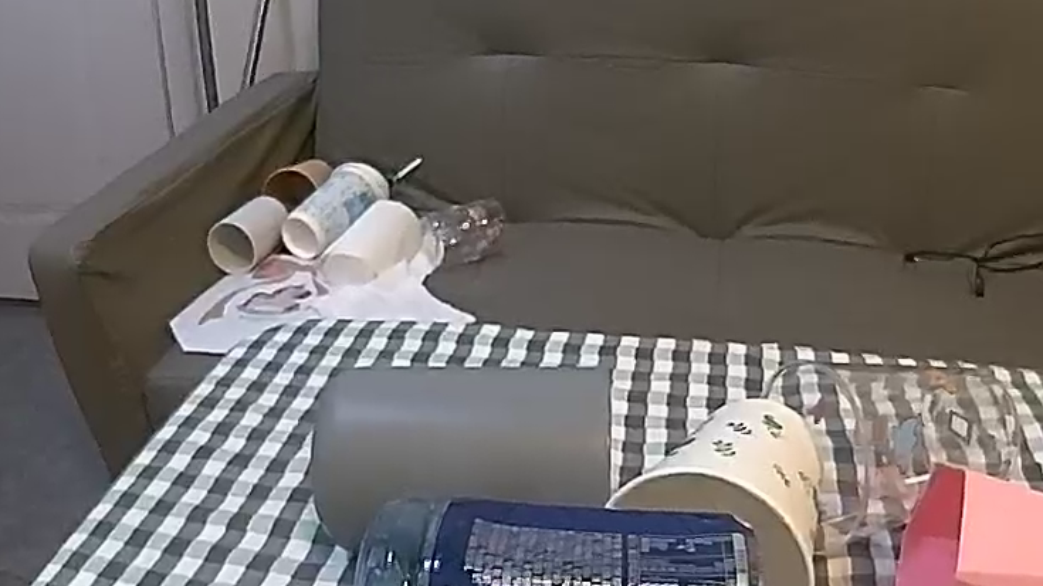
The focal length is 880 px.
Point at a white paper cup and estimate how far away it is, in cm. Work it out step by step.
Location: (251, 229)
Edge pixels: (212, 261), (284, 207)
Apparent span = sqrt((284 - 212)^2 + (261 - 207)^2) = 90 px
Actual span: about 11.5 cm
Distance from the camera = focal length * actual span / apparent span = 880 * 11.5 / 90 = 112.4 cm
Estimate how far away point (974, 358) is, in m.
0.861
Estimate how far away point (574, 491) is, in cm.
27.9
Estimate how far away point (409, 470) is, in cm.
28.7
